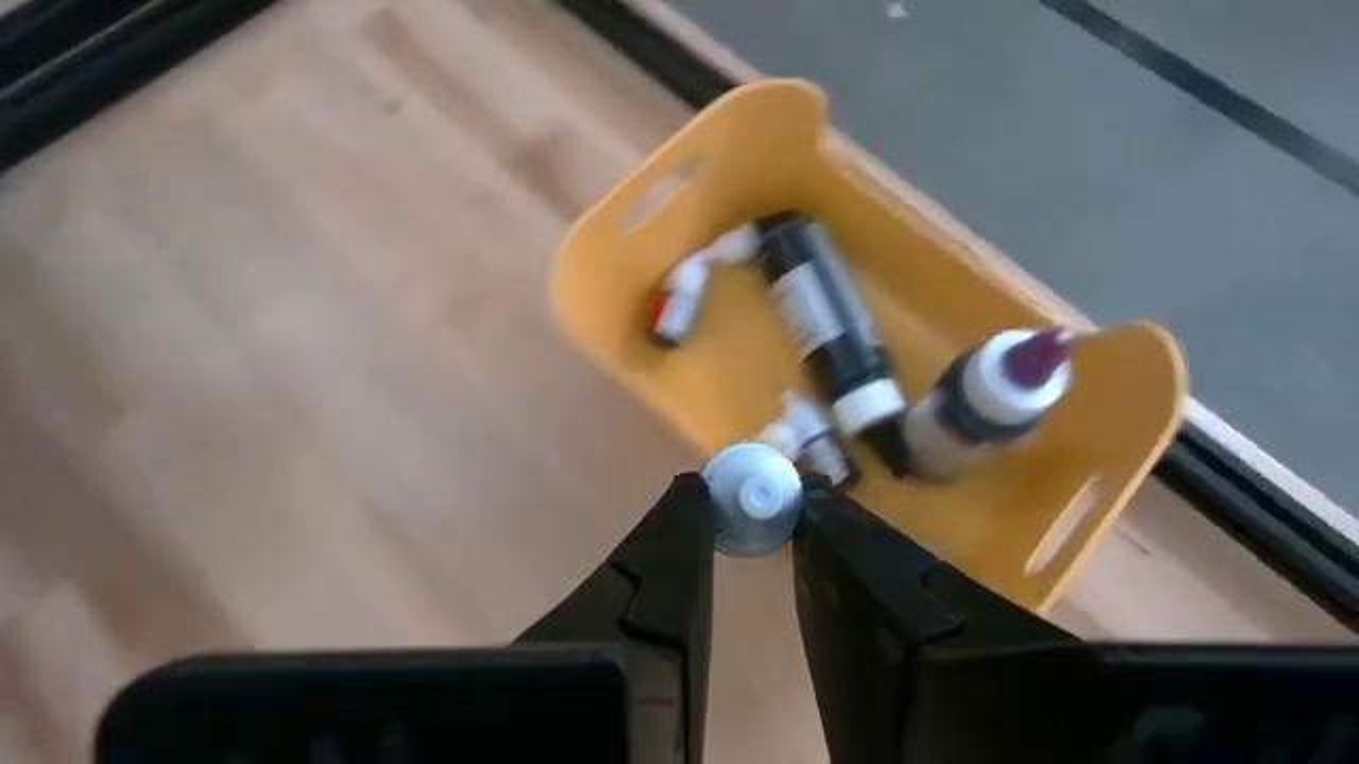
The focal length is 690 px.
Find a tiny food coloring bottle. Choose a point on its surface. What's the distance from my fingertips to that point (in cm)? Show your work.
Where the fingertips would meet: pixel (757, 501), depth ≈ 10.9 cm
Tiny food coloring bottle: pixel (748, 499), depth ≈ 9.7 cm
Ahead = object depth - fingertip depth = 9.7 - 10.9 = -1.2 cm
Right of the fingertips ≈ -0.2 cm
Down from the fingertips ≈ -0.2 cm
Straight-line distance = √(ahead² + right² + down²) = √((-1.2)² + (-0.2)² + (-0.2)²) = 1.2 cm
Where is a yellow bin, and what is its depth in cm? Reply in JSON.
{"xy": [601, 253], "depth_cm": 27.3}
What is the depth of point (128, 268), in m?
0.344
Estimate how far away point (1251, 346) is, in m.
1.245
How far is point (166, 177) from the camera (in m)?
0.364
